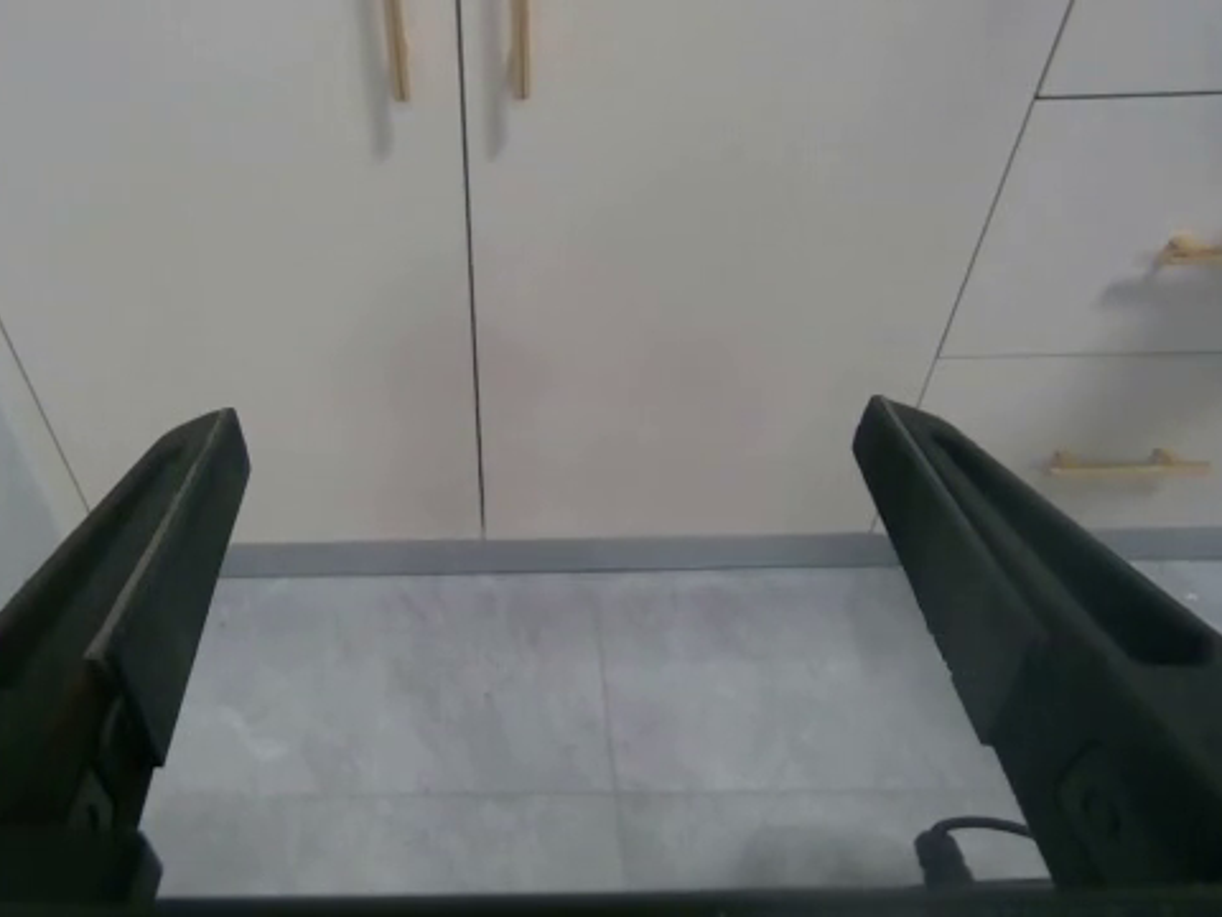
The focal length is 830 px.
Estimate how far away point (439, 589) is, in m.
1.010
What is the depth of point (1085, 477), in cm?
86.8
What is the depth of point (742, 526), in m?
0.910
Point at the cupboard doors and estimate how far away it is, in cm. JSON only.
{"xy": [701, 255], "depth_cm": 68.2}
